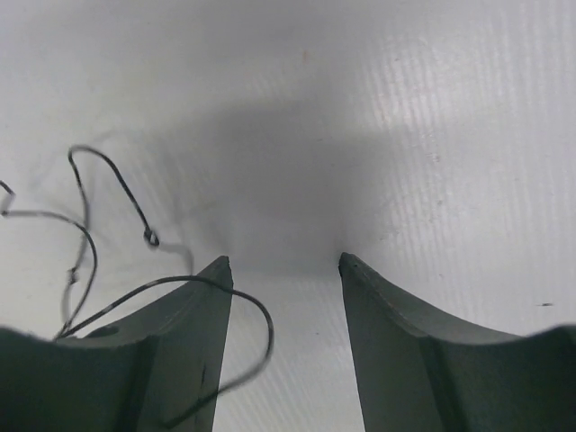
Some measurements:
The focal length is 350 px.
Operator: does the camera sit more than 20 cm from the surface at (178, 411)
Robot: nope
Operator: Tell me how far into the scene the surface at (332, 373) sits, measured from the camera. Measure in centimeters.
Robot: 17.6 cm from the camera.
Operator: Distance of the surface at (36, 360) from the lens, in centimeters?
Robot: The depth is 4.0 cm.
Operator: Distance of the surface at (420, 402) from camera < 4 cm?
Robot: nope
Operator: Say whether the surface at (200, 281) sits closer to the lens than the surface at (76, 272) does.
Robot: yep
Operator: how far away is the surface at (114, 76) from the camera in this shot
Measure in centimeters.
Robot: Approximately 13.5 cm.
